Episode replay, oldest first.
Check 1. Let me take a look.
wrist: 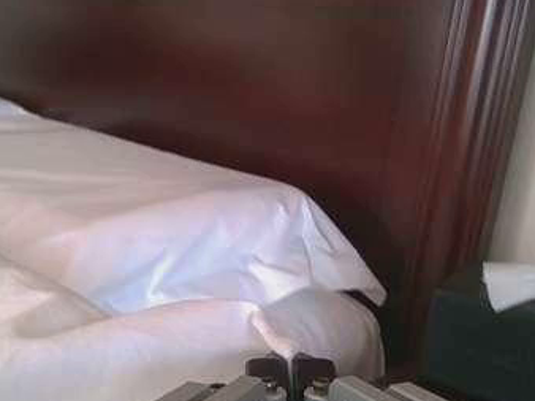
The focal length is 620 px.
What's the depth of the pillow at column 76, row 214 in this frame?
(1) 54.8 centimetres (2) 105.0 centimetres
1
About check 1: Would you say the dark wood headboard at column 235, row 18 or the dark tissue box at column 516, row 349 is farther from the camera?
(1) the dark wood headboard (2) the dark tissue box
1
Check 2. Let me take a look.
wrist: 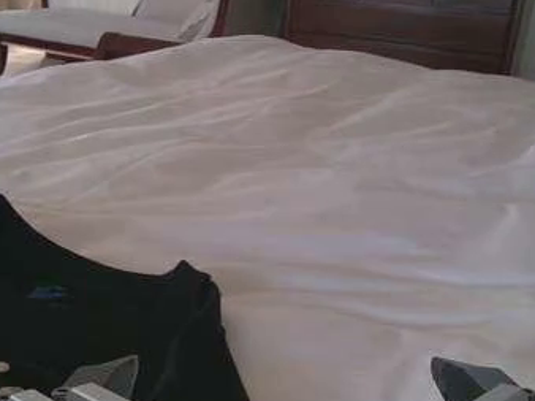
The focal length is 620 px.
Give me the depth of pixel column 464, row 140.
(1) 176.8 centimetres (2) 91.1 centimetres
2
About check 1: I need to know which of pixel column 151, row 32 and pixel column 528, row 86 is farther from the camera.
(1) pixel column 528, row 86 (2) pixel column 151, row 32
2
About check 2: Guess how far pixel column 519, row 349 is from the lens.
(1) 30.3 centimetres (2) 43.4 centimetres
2
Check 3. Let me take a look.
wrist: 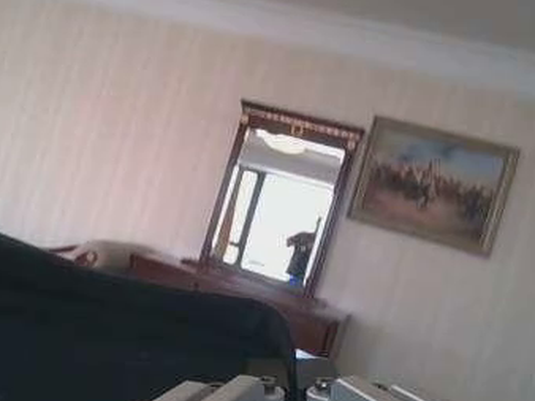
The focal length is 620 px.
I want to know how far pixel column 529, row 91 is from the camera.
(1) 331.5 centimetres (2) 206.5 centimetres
1
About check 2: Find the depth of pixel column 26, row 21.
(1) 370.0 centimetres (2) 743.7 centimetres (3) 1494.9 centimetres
1
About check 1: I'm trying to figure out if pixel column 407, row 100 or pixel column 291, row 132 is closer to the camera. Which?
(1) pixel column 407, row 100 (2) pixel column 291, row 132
1
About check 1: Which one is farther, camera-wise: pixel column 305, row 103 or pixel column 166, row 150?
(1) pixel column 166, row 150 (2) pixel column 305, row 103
1
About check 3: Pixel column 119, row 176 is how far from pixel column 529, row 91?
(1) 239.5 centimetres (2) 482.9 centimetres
1
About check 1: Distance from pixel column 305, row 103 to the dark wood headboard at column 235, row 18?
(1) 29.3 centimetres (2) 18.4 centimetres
2
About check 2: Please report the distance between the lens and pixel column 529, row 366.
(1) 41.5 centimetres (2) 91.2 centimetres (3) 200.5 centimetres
1
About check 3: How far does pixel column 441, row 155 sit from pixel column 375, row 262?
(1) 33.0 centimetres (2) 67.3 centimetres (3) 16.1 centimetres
2
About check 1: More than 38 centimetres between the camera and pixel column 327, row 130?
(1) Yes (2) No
1
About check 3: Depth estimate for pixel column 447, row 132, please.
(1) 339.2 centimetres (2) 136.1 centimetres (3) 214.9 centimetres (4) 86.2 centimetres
1
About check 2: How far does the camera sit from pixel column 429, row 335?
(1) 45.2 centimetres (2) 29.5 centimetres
1
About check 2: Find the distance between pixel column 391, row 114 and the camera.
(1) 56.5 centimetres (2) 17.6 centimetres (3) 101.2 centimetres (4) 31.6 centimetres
3
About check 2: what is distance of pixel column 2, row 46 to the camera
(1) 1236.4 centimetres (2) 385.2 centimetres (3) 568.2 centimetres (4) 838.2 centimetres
2
